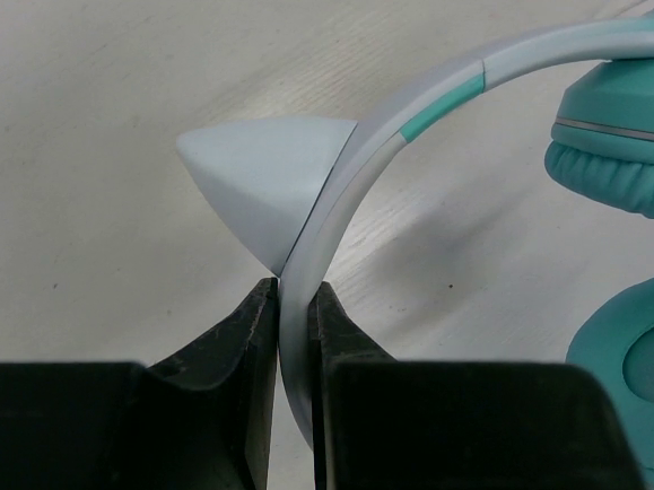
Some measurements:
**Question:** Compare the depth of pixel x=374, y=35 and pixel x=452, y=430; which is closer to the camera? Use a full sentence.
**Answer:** Measured from the camera, the closer of pixel x=374, y=35 and pixel x=452, y=430 is pixel x=452, y=430.

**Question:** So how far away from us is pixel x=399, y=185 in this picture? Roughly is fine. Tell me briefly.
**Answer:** The camera sees pixel x=399, y=185 at a depth of 29 cm.

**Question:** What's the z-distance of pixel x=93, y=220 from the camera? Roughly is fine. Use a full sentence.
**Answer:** The estimated depth of pixel x=93, y=220 from the camera is 26 cm.

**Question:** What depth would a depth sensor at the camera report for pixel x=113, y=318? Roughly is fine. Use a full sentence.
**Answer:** The distance from the camera to pixel x=113, y=318 comes out to 26 cm.

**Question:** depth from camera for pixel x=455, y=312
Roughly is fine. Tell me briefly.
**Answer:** Pixel x=455, y=312 sits 30 cm from the camera.

